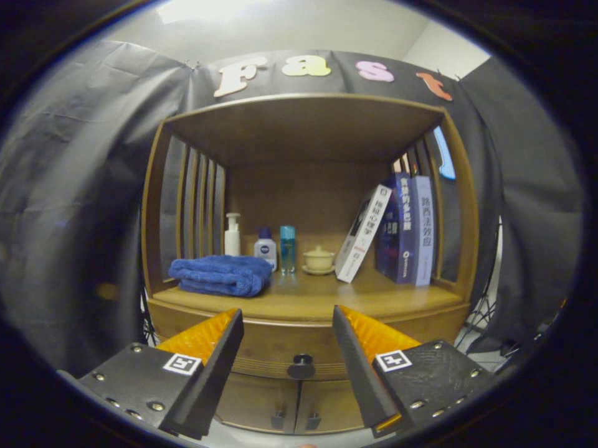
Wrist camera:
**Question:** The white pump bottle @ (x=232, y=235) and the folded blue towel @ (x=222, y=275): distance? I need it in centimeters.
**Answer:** 24

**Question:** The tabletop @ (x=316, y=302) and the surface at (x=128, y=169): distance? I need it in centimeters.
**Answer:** 79

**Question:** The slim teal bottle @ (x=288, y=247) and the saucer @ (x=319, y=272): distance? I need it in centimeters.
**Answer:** 11

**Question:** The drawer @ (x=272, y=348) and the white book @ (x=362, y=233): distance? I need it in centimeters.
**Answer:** 31

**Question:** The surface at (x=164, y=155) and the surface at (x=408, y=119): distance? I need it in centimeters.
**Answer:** 49

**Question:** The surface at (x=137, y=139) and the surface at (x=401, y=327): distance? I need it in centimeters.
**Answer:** 101

